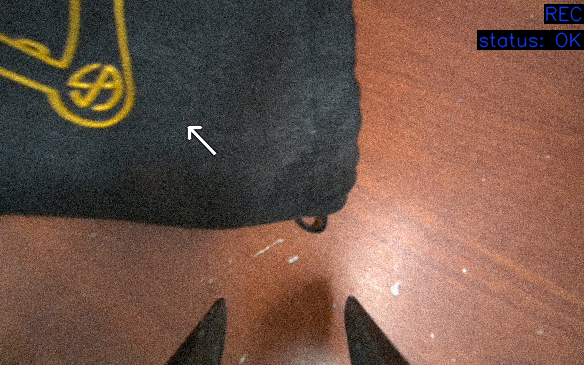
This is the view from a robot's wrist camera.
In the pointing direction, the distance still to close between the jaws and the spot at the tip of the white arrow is 51 mm.
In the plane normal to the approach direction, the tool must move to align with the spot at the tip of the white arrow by 53 mm to the left and 66 mm up.
